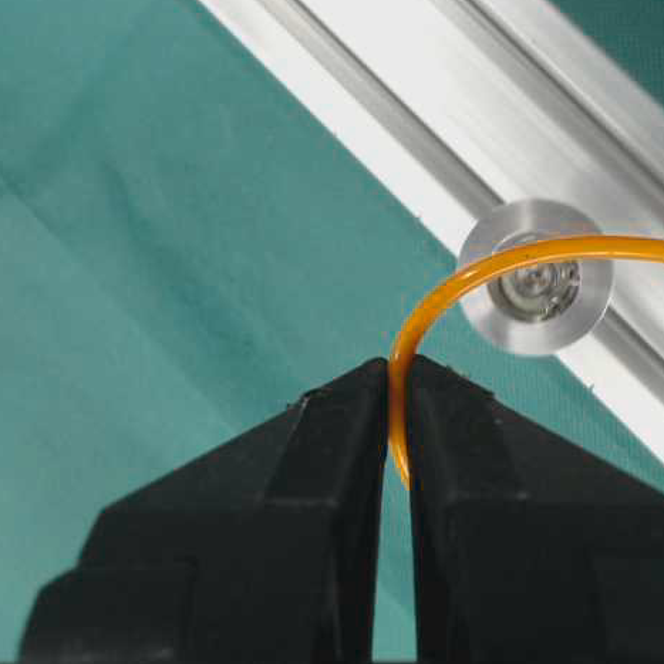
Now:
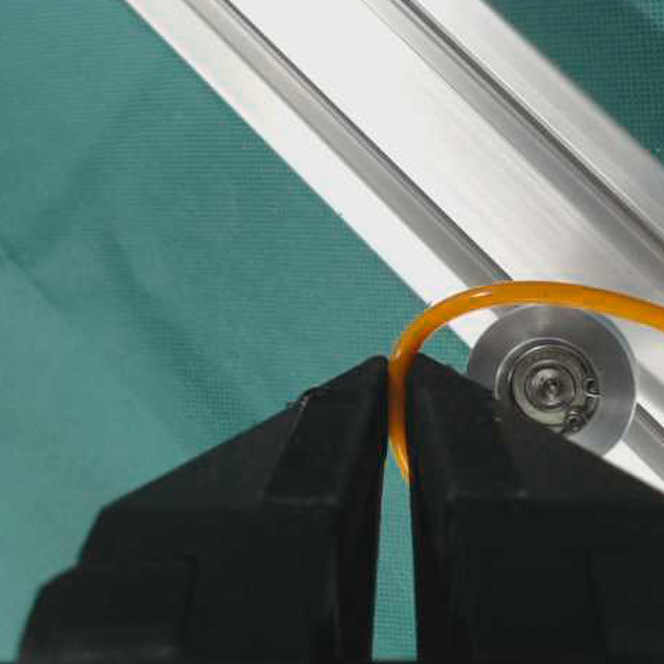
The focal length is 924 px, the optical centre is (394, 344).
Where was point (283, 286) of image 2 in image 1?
[279, 211]
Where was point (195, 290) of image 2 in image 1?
[193, 217]
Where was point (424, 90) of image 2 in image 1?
[418, 19]
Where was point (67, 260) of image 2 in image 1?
[67, 189]
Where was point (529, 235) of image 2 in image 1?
[516, 154]
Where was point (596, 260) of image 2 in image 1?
[577, 177]
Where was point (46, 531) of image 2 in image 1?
[46, 452]
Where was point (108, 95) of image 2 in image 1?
[107, 29]
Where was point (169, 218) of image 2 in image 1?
[168, 147]
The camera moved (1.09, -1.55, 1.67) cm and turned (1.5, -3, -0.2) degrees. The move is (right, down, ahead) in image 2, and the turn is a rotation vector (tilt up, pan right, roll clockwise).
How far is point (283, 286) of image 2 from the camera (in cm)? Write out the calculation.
Match in image 1: (279, 211)
Lens distortion: small
With the camera's turn undone = (279, 211) rotated by (-1.5, 3, 0.2) degrees = (329, 236)
Shift in y = 236 - 286 = -50 px
Pixels from centre = 236 - 344 = -108 px
Depth = (focal length * move down - pixels from centre * move ahead) / shift = (924 * (-1.55) - (-108) * 1.67) / (-50) = (-1432.2 - (-180.36)) / (-50) = -1251.84 / (-50) = 25.0 cm
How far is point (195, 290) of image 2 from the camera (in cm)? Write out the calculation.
Match in image 1: (193, 217)
Lens distortion: small
With the camera's turn undone = (193, 217) rotated by (-1.5, 3, 0.2) degrees = (244, 242)
Shift in x = 244 - 195 = 49 px
Pixels from centre = 244 - 394 = -150 px
Depth = (focal length * move right - pixels from centre * move ahead) / shift = (924 * 1.09 - (-150) * 1.67) / 49 = (1007.16 - (-250.5)) / 49 = 1257.66 / 49 = 25.7 cm
